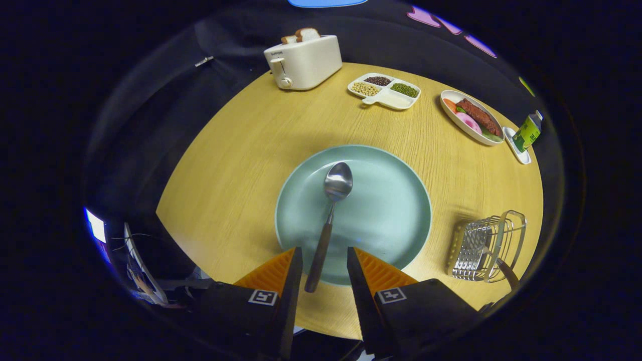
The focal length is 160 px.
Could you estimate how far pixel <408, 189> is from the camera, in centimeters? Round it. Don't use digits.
Twenty-one centimetres
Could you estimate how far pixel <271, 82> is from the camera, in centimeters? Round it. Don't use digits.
Forty-three centimetres
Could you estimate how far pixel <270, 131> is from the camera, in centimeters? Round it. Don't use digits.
Thirty-one centimetres
